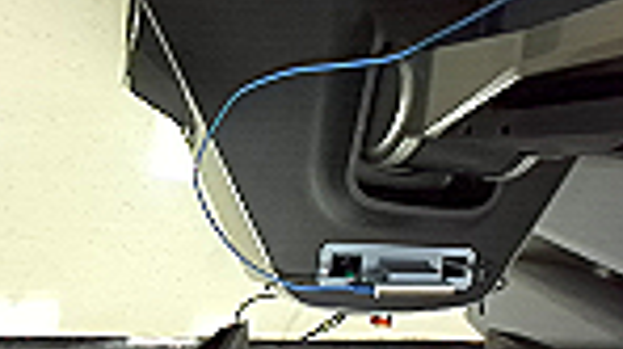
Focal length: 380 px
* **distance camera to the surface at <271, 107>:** 15.3 in
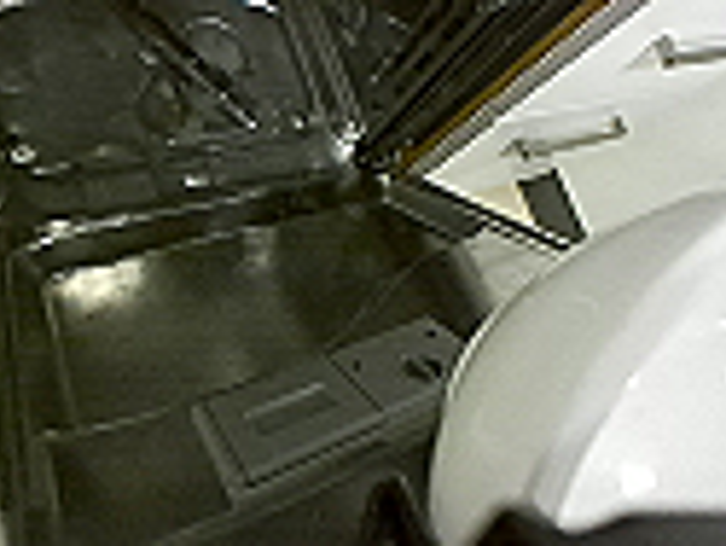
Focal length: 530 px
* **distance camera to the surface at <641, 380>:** 6.6 in
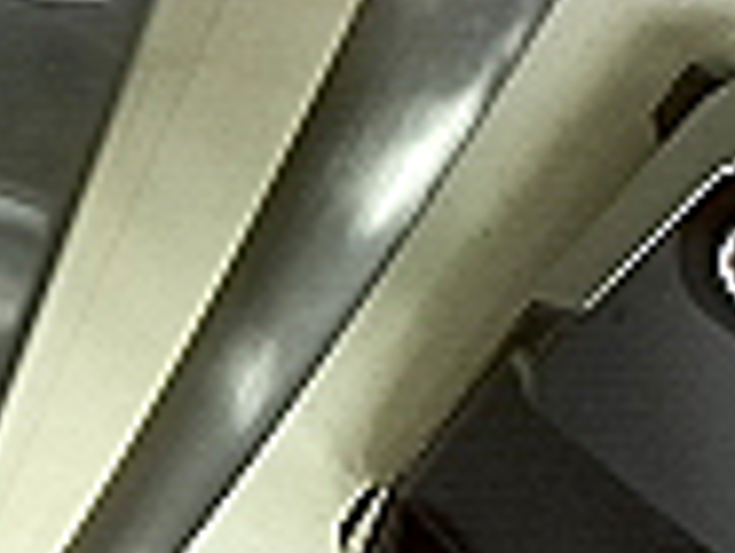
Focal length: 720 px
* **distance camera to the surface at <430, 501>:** 23.4 in
